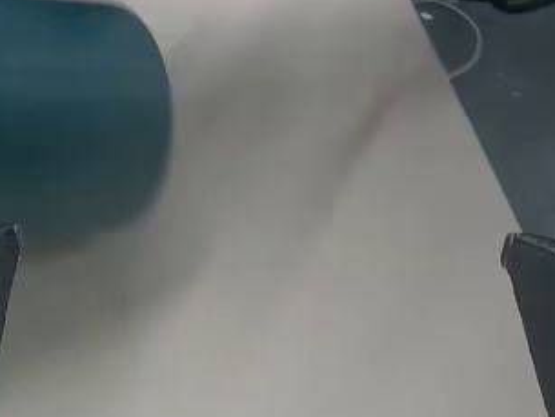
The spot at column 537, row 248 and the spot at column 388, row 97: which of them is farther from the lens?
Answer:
the spot at column 388, row 97
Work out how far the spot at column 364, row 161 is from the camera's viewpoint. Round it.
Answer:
0.29 m
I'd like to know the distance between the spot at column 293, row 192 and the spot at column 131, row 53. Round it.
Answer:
0.09 m
